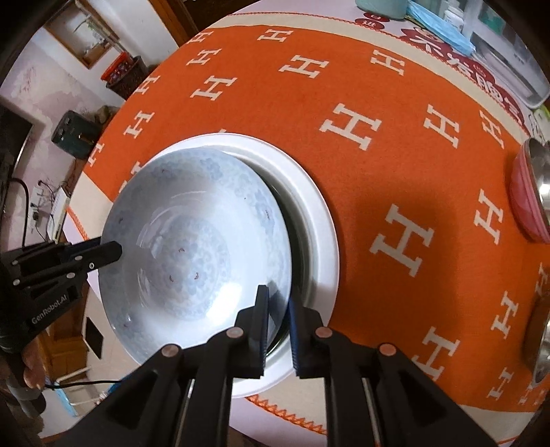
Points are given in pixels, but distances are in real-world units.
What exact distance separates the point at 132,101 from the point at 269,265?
359mm

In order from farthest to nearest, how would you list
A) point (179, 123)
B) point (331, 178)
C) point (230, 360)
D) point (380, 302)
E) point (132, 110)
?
point (132, 110)
point (179, 123)
point (331, 178)
point (380, 302)
point (230, 360)

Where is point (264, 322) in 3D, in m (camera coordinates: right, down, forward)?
(-0.005, 0.038, 0.088)

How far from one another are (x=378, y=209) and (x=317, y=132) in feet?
0.281

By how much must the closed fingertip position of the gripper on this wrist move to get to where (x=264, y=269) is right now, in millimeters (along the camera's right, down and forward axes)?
(-8, -16, 3)

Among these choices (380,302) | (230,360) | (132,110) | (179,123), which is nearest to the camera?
(230,360)

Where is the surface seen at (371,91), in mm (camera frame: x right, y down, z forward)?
(103, -156, 169)

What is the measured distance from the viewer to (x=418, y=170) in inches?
5.88

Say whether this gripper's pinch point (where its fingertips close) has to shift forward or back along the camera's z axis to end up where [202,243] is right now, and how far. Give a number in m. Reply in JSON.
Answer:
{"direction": "forward", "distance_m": 0.024}

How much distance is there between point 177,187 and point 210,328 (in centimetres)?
11.6

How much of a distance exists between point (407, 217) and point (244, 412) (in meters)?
0.220

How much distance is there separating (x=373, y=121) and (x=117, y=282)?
284 mm

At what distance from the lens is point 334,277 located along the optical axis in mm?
131

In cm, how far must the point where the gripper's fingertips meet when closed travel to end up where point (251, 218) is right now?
5.3

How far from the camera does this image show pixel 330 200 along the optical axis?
0.518ft

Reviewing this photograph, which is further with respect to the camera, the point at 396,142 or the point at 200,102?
the point at 200,102

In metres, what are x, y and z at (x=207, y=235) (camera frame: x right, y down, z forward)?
(-0.052, -0.001, 0.153)

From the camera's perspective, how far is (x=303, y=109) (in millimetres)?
176

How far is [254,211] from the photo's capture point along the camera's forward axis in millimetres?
137

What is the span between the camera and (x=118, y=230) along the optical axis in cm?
15.5

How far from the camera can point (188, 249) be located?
0.155 meters

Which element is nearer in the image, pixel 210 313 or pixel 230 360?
pixel 230 360

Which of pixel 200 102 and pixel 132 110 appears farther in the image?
pixel 132 110

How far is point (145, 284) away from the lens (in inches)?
6.22

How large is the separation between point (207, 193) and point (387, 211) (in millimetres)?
141

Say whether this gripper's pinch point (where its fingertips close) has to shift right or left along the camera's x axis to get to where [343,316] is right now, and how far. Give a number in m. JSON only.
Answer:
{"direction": "right", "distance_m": 0.049}

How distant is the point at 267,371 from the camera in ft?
0.409
